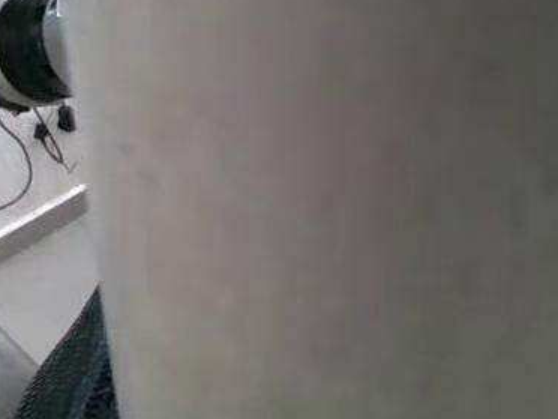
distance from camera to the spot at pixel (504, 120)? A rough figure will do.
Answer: ~4 cm.
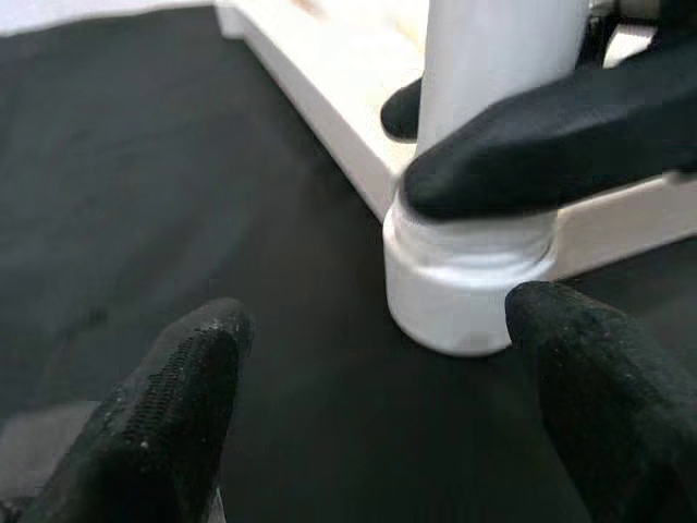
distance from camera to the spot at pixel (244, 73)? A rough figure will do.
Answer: ~36 cm.
